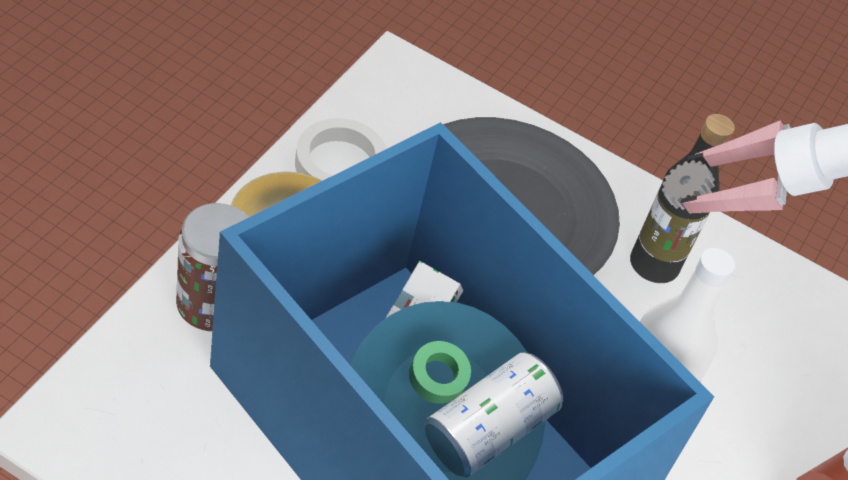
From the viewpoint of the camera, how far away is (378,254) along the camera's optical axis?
1.471 meters

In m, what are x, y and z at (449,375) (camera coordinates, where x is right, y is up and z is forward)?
(0.025, -0.131, 1.363)

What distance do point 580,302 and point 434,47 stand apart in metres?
1.826

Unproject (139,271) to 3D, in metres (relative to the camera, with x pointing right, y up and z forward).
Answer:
(-0.520, -0.058, 2.570)

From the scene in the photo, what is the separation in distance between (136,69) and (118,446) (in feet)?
5.422

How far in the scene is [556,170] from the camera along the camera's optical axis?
65.27 inches

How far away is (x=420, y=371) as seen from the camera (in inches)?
51.22

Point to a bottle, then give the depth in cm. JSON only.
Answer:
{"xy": [672, 225], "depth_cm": 151.0}

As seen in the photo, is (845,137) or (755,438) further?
(755,438)

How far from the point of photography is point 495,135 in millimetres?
1672

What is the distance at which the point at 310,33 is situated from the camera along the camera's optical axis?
3.030 metres

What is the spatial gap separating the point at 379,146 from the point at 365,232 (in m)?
0.223

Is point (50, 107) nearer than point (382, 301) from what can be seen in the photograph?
No

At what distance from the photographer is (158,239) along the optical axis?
8.601 feet

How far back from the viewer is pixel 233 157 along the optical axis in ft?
9.108

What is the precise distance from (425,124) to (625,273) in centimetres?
30.2

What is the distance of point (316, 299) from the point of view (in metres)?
1.449

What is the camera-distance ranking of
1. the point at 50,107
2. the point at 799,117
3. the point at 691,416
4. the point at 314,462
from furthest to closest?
1. the point at 799,117
2. the point at 50,107
3. the point at 314,462
4. the point at 691,416
